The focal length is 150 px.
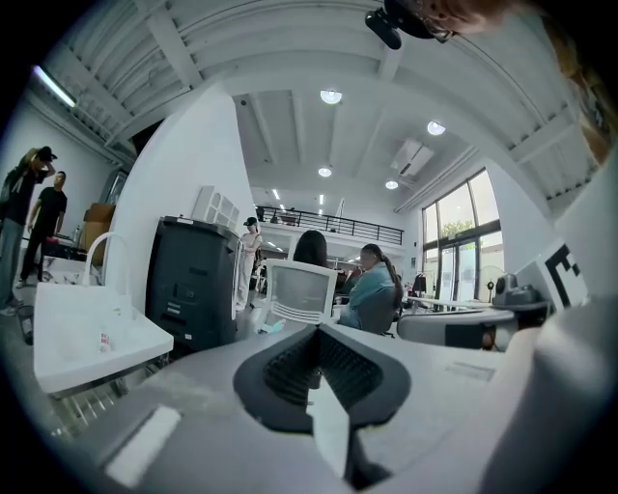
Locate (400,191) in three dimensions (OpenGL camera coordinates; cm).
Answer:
(391.3, 261.7, -563.8)

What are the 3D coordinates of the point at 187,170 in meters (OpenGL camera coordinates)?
(-1.714, 1.105, -1.489)

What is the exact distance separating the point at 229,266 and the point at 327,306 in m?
0.768

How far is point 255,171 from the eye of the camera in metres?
6.030

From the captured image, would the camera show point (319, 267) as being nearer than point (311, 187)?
Yes

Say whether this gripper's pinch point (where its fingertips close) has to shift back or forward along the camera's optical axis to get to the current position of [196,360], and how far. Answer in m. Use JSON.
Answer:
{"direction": "back", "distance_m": 0.059}

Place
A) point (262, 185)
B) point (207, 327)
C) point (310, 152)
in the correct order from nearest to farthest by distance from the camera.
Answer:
point (207, 327) < point (310, 152) < point (262, 185)

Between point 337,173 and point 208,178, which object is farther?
point 337,173

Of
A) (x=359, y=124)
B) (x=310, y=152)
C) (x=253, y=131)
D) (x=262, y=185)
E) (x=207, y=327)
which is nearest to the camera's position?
(x=207, y=327)

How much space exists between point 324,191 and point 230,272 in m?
5.825

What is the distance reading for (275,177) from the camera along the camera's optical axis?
606.4 cm

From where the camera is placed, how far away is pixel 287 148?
522.9 centimetres

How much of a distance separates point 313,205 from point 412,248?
464.3cm

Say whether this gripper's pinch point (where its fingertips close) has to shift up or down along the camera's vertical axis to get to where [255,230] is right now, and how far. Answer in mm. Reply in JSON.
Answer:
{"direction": "up", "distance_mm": 392}

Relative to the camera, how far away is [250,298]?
115.11 inches

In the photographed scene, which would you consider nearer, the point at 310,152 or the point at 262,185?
the point at 310,152

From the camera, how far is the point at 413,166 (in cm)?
382.4

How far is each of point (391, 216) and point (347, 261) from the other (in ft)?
9.195

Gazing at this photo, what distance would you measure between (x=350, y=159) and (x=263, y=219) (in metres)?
4.501

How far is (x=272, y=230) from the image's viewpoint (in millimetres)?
5853

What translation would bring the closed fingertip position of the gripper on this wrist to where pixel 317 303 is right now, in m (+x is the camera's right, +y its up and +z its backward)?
(0.021, -0.254, -0.695)

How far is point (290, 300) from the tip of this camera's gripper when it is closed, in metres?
0.791

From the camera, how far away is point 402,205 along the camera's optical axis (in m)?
5.301

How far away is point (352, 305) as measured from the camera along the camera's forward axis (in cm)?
104.8

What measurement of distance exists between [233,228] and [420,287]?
569.3 centimetres

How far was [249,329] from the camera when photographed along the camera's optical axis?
59.11 inches

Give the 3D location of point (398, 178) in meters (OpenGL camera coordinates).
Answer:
(3.152, 2.616, -4.562)
